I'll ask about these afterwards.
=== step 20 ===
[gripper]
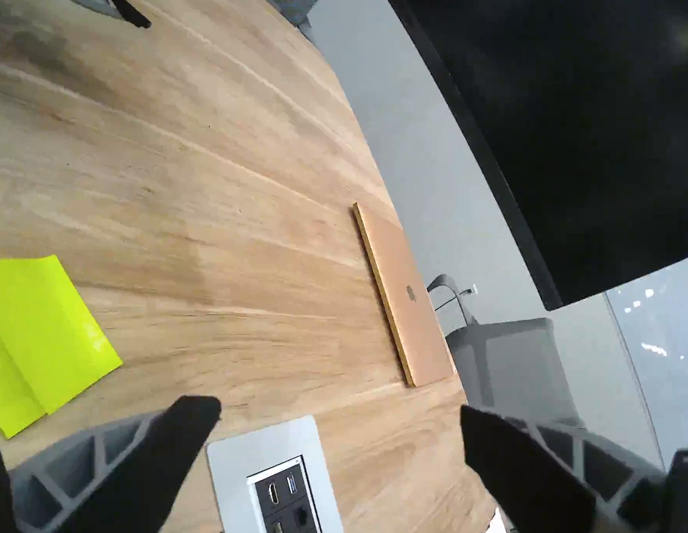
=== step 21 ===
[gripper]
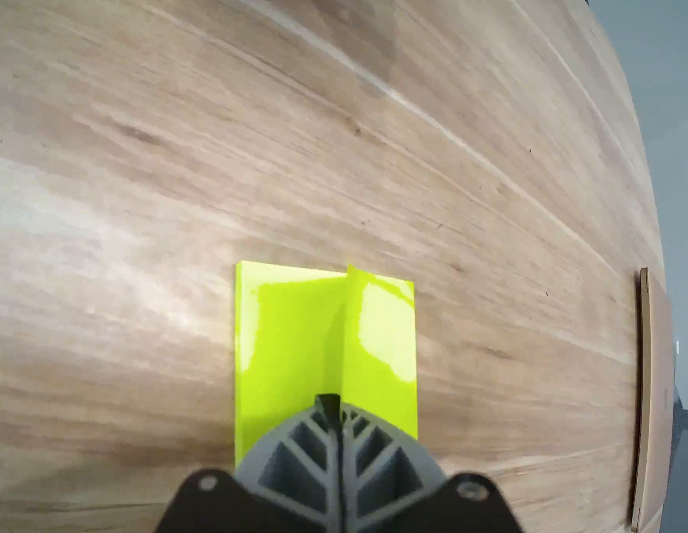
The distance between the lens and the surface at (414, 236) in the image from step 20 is 2.71 m.
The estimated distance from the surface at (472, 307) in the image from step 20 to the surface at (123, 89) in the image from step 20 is 2.42 m.
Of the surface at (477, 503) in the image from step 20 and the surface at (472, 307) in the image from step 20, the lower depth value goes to the surface at (477, 503) in the image from step 20.
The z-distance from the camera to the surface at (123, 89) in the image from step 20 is 0.31 m.
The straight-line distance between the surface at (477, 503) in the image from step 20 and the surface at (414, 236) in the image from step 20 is 2.25 m.
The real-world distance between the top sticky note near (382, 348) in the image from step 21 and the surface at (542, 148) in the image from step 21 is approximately 0.23 m.
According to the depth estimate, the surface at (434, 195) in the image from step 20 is 2.65 m from the camera.
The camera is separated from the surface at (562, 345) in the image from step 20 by 2.08 m.
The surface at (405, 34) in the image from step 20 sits 2.71 m from the camera.
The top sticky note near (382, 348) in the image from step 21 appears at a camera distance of 0.14 m.
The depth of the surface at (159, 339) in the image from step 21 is 0.10 m.
